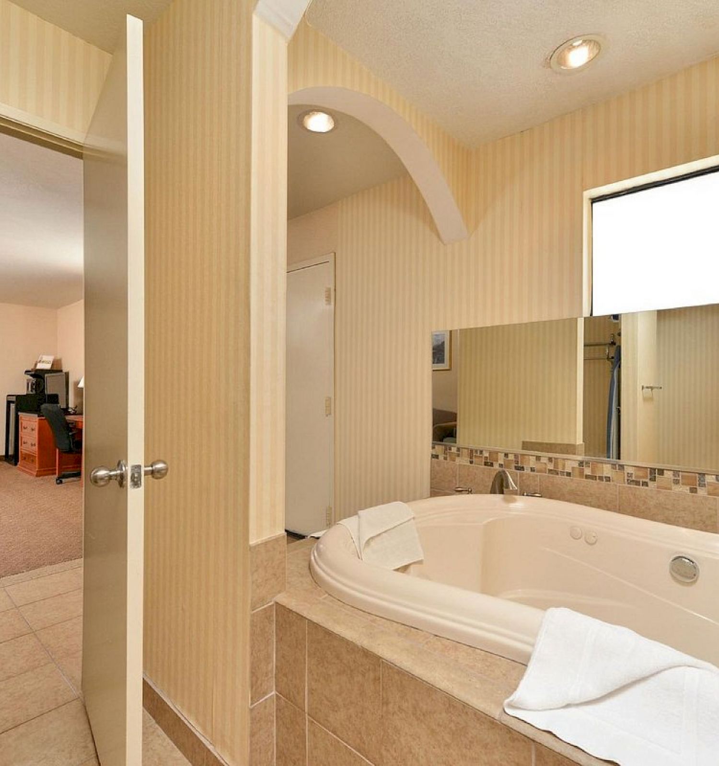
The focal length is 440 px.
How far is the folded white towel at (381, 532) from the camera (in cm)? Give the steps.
Opposite edges: (355, 546), (417, 531)
Physical size ≈ 22.6 cm
Size in the image = √((417 - 355)² + (546 - 531)²) = 64 px
Distance from the camera = focal length × physical size / size in the image = 440 × 22.6 / 64 = 155.4 cm
